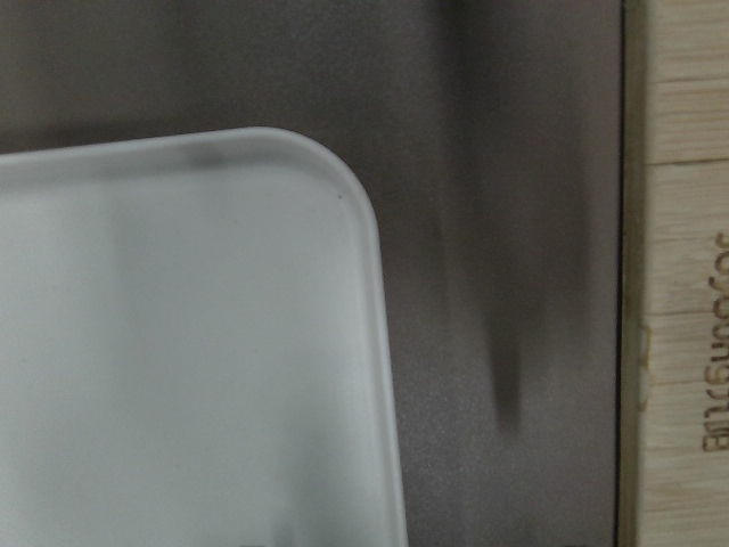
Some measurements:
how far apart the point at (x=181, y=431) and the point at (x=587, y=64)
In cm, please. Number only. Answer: 18.1
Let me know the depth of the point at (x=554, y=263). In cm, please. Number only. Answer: 17.4
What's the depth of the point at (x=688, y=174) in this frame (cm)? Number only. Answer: 15.3
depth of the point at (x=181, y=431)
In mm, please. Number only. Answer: 185
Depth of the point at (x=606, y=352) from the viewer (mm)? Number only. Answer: 180
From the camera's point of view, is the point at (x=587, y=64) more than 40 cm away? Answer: no
